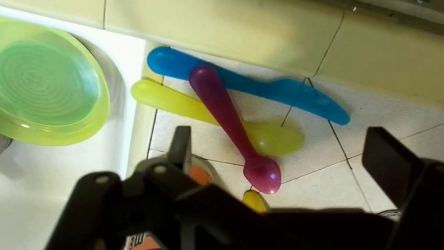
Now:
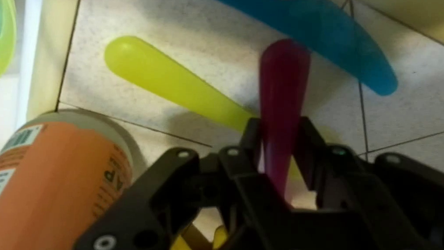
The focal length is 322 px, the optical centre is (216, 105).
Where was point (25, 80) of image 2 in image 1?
[127, 137]
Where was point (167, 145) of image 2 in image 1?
[214, 167]
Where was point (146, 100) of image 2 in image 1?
[198, 143]
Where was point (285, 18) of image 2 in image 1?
[270, 92]
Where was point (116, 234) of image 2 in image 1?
on the gripper
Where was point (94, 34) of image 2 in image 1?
[167, 112]
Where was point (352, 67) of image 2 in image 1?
[318, 112]
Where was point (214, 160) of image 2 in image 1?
on the gripper
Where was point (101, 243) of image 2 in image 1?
on the gripper
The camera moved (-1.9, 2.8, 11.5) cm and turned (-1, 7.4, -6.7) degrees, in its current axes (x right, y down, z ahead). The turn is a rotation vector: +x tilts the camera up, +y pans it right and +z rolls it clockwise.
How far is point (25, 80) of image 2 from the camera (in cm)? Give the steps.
Match in image 1: (127, 137)
Lens distortion: small
With the camera's turn undone = (127, 137) rotated by (1, -7.4, 6.7) degrees = (78, 119)
Shift in x = 78 − 25 = 53 px
Pixels from centre = 78 − 216 = -138 px
Depth = (focal length × move right − pixels from centre × move ahead) ÷ shift = (322 × (-1.9) − (-138) × 11.5) ÷ 53 = (-611.8 − (-1587)) ÷ 53 = 975.2 ÷ 53 = 18.4 cm
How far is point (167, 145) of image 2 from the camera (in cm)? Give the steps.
Match in image 1: (214, 167)
Lens distortion: small
With the camera's turn undone = (214, 167) rotated by (1, -7.4, 6.7) degrees = (165, 159)
Shift in y = 159 − 145 = 14 px
Pixels from centre = 159 − 105 = 54 px
Depth = (focal length × move down − pixels from centre × move ahead) ÷ shift = (322 × 2.8 − 54 × 11.5) ÷ 14 = (901.6 − 621) ÷ 14 = 280.6 ÷ 14 = 20.0 cm
